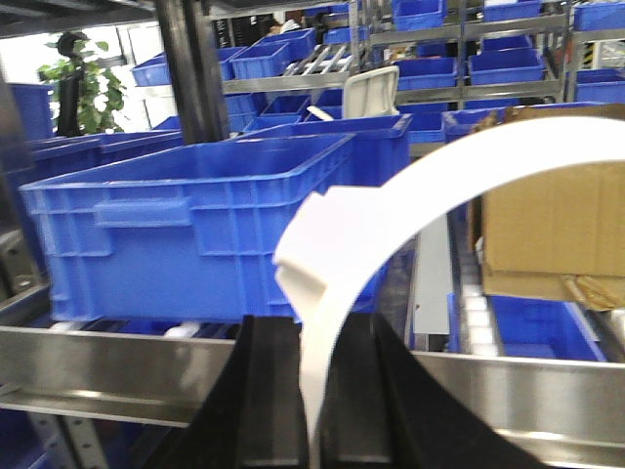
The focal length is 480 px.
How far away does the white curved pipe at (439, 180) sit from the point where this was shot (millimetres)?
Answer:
97 mm
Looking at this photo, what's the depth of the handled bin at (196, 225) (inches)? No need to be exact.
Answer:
20 in
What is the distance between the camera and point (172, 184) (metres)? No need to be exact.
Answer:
0.50 m
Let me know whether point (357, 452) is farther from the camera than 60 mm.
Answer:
Yes
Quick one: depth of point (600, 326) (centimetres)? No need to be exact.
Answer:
50 cm
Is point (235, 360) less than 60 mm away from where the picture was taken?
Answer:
No
